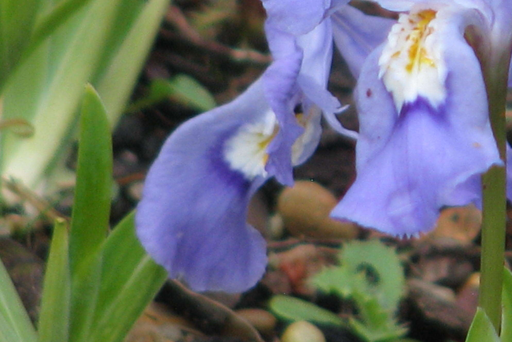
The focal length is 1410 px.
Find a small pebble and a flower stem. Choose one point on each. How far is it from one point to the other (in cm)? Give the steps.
Small pebble: at (312, 212), depth ≈ 22.2 cm
Flower stem: at (493, 201), depth ≈ 14.4 cm
Difference in the image plane ≈ 2.7 cm
Depth difference = 22.2 − 14.4 = 7.8 cm
Total distance = √(difference in the image plane² + depth difference²) = √(2.7² + 7.8²) = 8.3 cm
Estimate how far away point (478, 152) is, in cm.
13.3
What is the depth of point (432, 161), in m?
0.134
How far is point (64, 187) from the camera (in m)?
0.222
